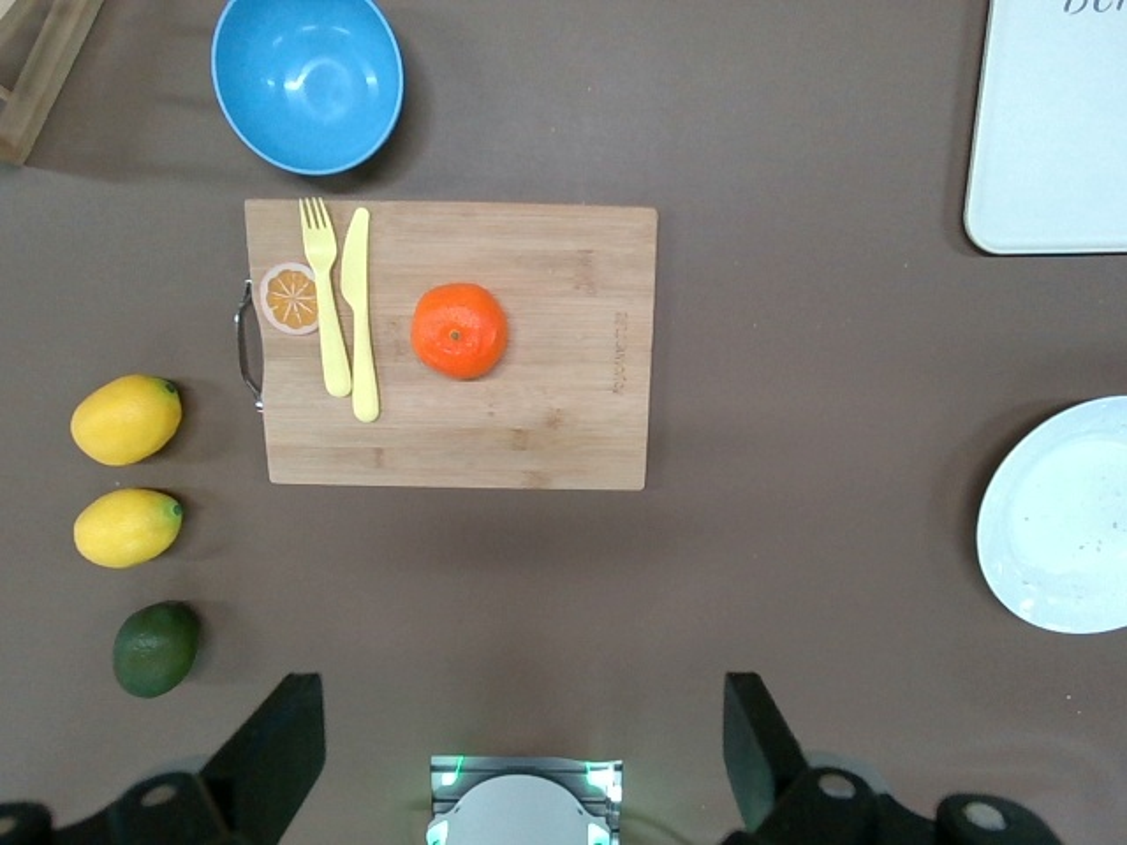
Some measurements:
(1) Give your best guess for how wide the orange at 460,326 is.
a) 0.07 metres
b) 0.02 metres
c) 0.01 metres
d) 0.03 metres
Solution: a)
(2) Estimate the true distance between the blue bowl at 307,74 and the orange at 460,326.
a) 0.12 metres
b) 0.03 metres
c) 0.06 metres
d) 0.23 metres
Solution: d)
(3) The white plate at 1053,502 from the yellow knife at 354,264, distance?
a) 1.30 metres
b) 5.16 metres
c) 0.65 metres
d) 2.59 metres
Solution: c)
